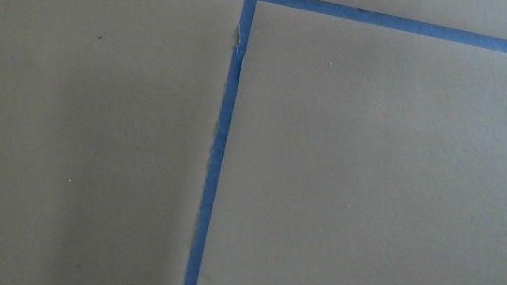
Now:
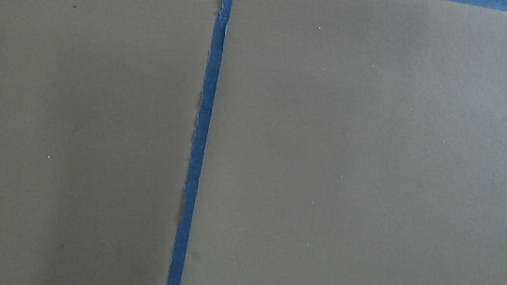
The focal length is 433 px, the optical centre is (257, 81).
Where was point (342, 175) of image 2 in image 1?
[349, 205]
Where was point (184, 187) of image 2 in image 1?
[198, 212]
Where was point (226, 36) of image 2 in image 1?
[242, 69]
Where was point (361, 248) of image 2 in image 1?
[366, 276]
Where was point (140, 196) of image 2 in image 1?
[155, 220]
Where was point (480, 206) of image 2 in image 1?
[480, 238]
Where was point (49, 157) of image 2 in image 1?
[69, 180]
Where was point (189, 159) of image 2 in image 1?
[204, 186]
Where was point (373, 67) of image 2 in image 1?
[381, 102]
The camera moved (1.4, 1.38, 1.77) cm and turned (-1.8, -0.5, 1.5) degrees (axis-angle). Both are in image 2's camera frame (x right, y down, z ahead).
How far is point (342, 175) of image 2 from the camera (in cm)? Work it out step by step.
In image 1: (349, 205)
Lens distortion: small
Corrected for the turn = (349, 205) rotated by (1.8, 0.5, -1.5) degrees = (355, 188)
Parallax in x = 355 - 342 = 13 px
Pixels from centre = 355 - 257 = 98 px
Depth = (focal length * move right - pixels from centre * move ahead) / parallax = (433 * 1.4 - 98 * 1.77) / 13 = (606.2 - 173.46) / 13 = 432.74 / 13 = 33.3 cm
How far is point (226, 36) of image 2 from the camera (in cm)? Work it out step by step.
In image 1: (242, 69)
Lens distortion: small
Corrected for the turn = (242, 69) rotated by (1.8, 0.5, -1.5) degrees = (245, 56)
Parallax in y = 56 - 36 = 20 px
Pixels from centre = 56 - 81 = -25 px
Depth = (focal length * move down - pixels from centre * move ahead) / parallax = (433 * 1.38 - (-25) * 1.77) / 20 = (597.54 - (-44.25)) / 20 = 641.79 / 20 = 32.1 cm
